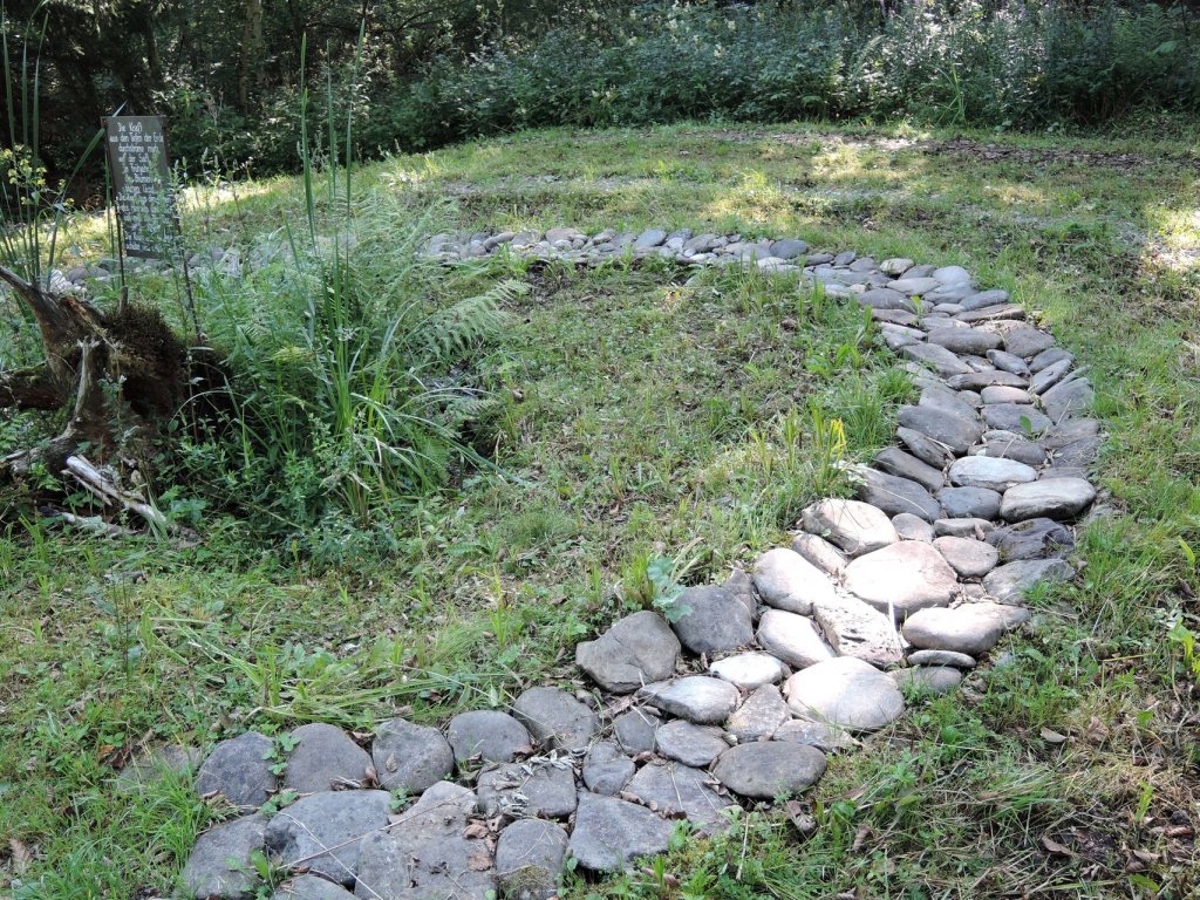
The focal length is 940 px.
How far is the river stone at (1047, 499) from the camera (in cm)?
326.8
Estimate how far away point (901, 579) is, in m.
3.02
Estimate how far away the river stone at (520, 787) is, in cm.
231.8
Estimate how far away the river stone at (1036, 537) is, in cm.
311.7
